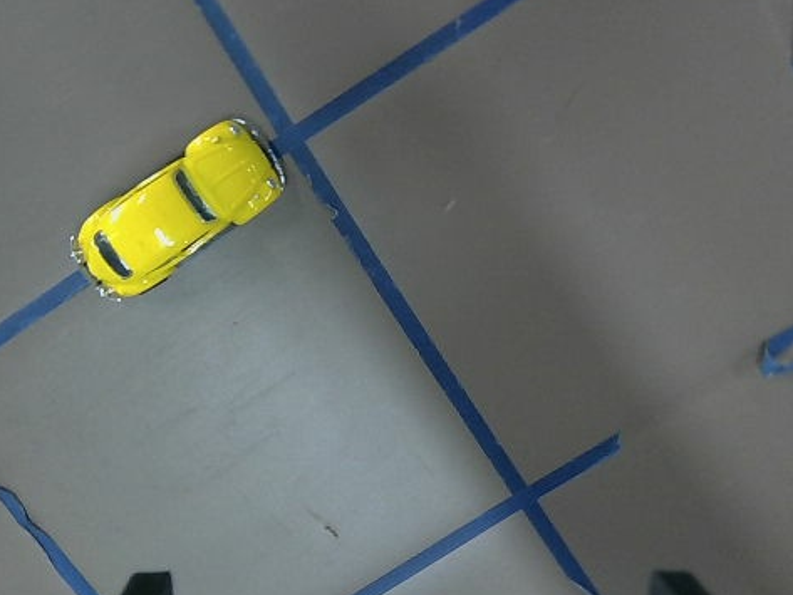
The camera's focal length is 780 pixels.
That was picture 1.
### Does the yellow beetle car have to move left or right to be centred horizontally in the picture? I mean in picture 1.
right

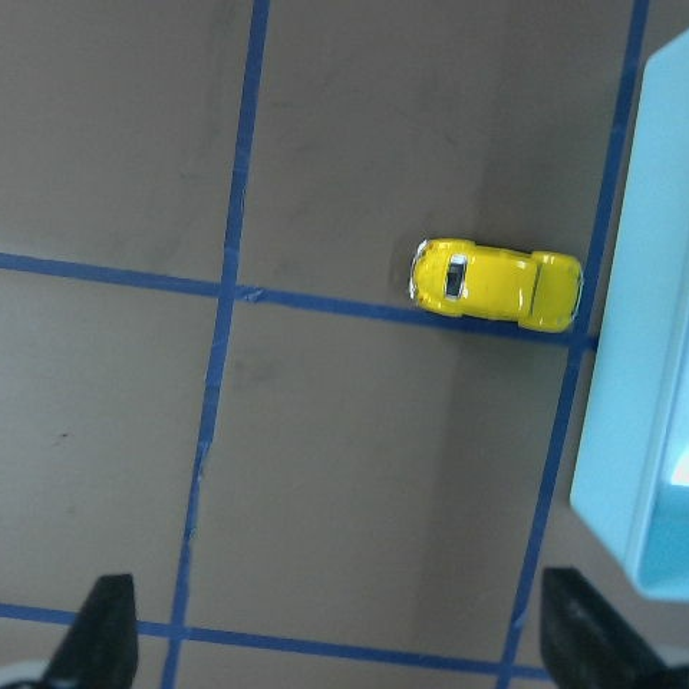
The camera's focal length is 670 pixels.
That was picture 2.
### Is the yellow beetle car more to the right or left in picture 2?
right

